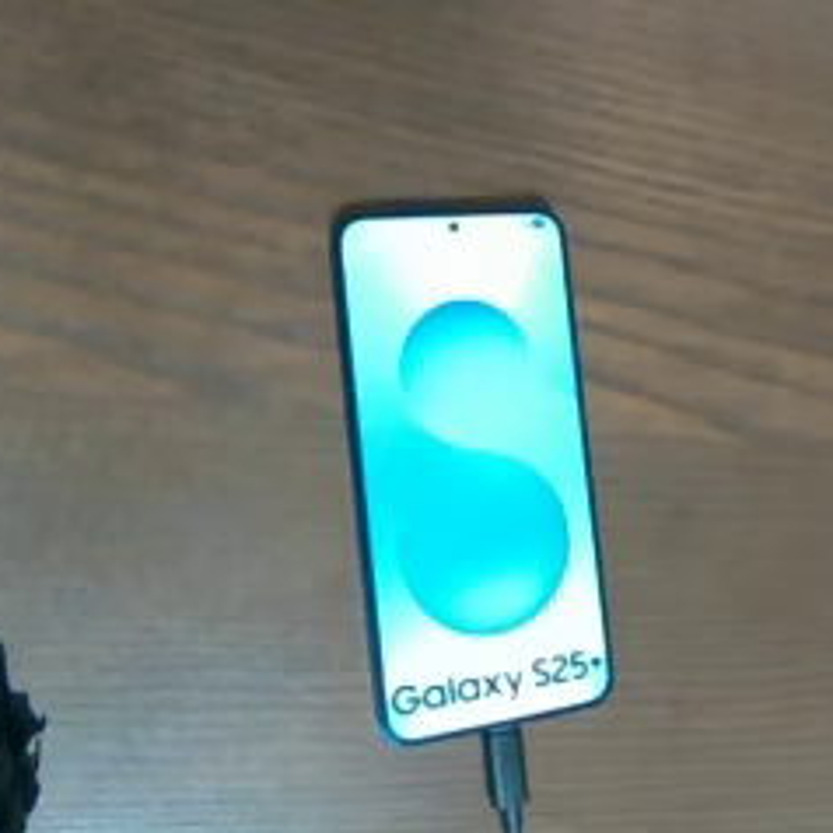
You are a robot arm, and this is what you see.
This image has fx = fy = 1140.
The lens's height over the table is 336 mm.
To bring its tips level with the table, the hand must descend 246 mm.
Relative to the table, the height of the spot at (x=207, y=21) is 0 mm.
